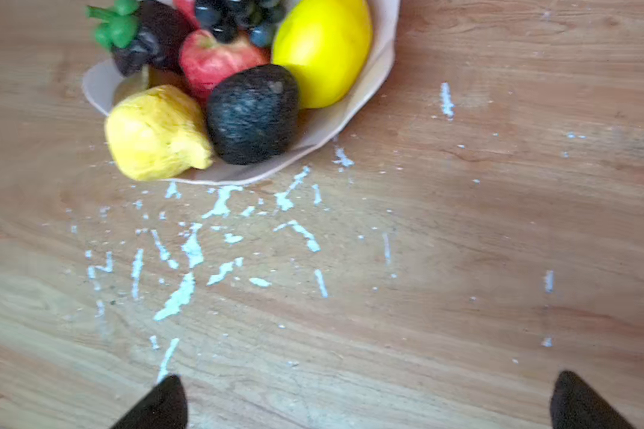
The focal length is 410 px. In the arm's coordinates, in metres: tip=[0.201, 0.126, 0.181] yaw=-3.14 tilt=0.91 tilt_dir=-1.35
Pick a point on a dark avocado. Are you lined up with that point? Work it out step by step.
Dark avocado: pixel (253, 113)
Where the gripper would land if lowered straight down: (440, 365)
Error right in the picture ≈ -0.092 m
Error up in the picture ≈ 0.130 m
Picture right, in the arm's axes = (cos(yaw), sin(yaw)) = (cos(-3.14), sin(-3.14)) = (-1.000, -0.002)
Picture up, in the arm's axes = (-sin(yaw), cos(yaw)) = (0.002, -1.000)
Move = error right * picture right + error up * picture up = -0.092 * (-1.000, -0.002) + 0.130 * (0.002, -1.000) = (0.092, -0.130) m
Target = tip + move = (0.201, 0.126) + (0.092, -0.130) = (0.293, -0.004) m
Distance to move = sqrt(0.092^2 + (-0.130)^2) = 0.159 m
Lined up (within 0.02 m)? 0.159 >= 0.02, so no
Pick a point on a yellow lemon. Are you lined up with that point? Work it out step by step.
Yellow lemon: pixel (325, 44)
Where the gripper would land if lowered straight down: (440, 365)
Error right in the picture ≈ -0.056 m
Error up in the picture ≈ 0.185 m
Picture right, in the arm's axes = (cos(yaw), sin(yaw)) = (cos(-3.14), sin(-3.14)) = (-1.000, -0.002)
Picture up, in the arm's axes = (-sin(yaw), cos(yaw)) = (0.002, -1.000)
Move = error right * picture right + error up * picture up = -0.056 * (-1.000, -0.002) + 0.185 * (0.002, -1.000) = (0.056, -0.185) m
Target = tip + move = (0.201, 0.126) + (0.056, -0.185) = (0.257, -0.059) m
Distance to move = sqrt(0.056^2 + (-0.185)^2) = 0.193 m
Lined up (within 0.02 m)? 0.193 >= 0.02, so no
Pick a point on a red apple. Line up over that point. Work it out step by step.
Red apple: pixel (219, 60)
Where the gripper would land if lowered straight down: (440, 365)
Error right in the picture ≈ -0.133 m
Error up in the picture ≈ 0.182 m
Picture right, in the arm's axes = (cos(yaw), sin(yaw)) = (cos(-3.14), sin(-3.14)) = (-1.000, -0.002)
Picture up, in the arm's axes = (-sin(yaw), cos(yaw)) = (0.002, -1.000)
Move = error right * picture right + error up * picture up = -0.133 * (-1.000, -0.002) + 0.182 * (0.002, -1.000) = (0.133, -0.182) m
Target = tip + move = (0.201, 0.126) + (0.133, -0.182) = (0.334, -0.056) m
Distance to move = sqrt(0.133^2 + (-0.182)^2) = 0.225 m
Lined up before moving (within 0.02 m)? 0.225 >= 0.02, so no
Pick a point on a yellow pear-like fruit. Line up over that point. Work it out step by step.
Yellow pear-like fruit: pixel (156, 133)
Where the gripper would land if lowered straight down: (440, 365)
Error right in the picture ≈ -0.145 m
Error up in the picture ≈ 0.117 m
Picture right, in the arm's axes = (cos(yaw), sin(yaw)) = (cos(-3.14), sin(-3.14)) = (-1.000, -0.002)
Picture up, in the arm's axes = (-sin(yaw), cos(yaw)) = (0.002, -1.000)
Move = error right * picture right + error up * picture up = -0.145 * (-1.000, -0.002) + 0.117 * (0.002, -1.000) = (0.145, -0.117) m
Target = tip + move = (0.201, 0.126) + (0.145, -0.117) = (0.346, 0.009) m
Distance to move = sqrt(0.145^2 + (-0.117)^2) = 0.186 m
Lined up before moving (within 0.02 m)? 0.186 >= 0.02, so no
